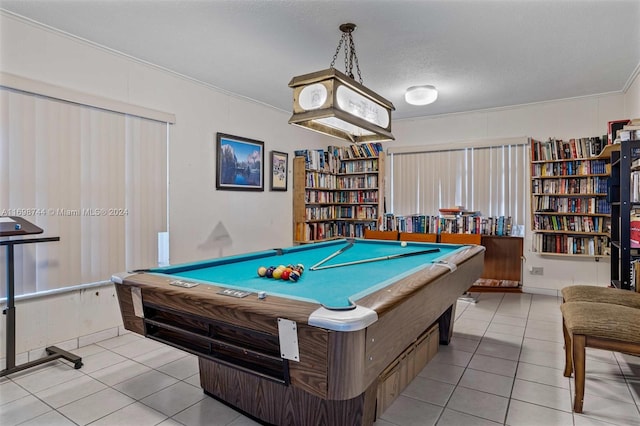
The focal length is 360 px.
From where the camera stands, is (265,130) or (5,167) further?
(265,130)

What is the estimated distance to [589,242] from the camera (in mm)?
4402

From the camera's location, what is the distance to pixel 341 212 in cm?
600

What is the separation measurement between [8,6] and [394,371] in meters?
3.46

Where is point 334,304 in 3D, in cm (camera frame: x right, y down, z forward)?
(6, 35, 139)

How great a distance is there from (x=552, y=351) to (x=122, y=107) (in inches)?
163

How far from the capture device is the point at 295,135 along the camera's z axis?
17.6 ft

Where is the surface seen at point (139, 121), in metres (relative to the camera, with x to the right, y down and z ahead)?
(-1.67, -0.85, 3.35)

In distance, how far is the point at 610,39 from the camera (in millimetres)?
2887

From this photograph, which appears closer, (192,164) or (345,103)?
(345,103)

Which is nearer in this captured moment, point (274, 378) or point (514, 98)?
point (274, 378)

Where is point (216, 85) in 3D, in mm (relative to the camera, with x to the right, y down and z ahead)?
(-1153, -1420, 4035)

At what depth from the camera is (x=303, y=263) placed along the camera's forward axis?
2451mm

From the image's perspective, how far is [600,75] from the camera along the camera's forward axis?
146 inches

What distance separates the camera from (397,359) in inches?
82.4

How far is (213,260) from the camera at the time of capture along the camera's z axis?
2311mm

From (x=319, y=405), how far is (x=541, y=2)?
2785 millimetres

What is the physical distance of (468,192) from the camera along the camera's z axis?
5207 mm

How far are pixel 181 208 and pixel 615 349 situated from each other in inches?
142

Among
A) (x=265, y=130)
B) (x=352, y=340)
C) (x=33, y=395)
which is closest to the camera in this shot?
(x=352, y=340)

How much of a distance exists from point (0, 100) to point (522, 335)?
4506mm

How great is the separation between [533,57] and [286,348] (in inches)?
133

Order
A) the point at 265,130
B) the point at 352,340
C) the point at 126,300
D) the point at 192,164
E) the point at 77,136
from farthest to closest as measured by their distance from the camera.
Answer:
the point at 265,130 → the point at 192,164 → the point at 77,136 → the point at 126,300 → the point at 352,340
